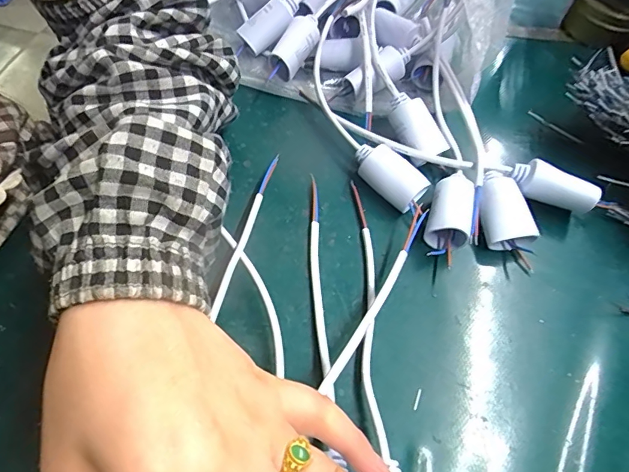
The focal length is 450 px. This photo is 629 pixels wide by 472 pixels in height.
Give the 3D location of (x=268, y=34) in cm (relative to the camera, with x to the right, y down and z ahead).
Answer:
(-3.7, -16.0, 35.8)

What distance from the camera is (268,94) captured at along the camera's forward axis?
0.349m

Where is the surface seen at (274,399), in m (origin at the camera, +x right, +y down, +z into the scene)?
(-0.017, 0.067, 0.185)

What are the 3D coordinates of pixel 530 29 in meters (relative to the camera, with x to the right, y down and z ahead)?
(0.198, -0.189, 0.423)

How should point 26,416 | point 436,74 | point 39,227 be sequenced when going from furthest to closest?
1. point 436,74
2. point 26,416
3. point 39,227

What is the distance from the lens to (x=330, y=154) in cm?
34.2

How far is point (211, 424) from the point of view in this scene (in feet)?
0.520

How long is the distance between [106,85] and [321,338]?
177 millimetres

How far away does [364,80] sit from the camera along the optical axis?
32.5 cm

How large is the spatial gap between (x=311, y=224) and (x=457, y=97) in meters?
0.145

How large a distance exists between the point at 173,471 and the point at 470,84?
0.296 metres

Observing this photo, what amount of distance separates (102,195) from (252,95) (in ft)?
0.656

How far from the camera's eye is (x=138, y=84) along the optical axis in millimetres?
234

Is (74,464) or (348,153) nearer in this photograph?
(74,464)

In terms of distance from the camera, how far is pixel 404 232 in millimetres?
300

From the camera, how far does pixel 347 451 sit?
0.189 m

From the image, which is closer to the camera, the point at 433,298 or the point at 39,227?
the point at 39,227

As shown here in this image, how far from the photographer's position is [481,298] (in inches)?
10.92

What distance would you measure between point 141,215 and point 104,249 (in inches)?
0.80

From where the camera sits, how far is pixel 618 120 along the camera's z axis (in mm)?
304

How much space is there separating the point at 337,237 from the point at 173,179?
129mm

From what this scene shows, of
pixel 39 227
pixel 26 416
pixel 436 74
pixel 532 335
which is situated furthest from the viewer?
pixel 436 74

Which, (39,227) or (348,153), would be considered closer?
(39,227)
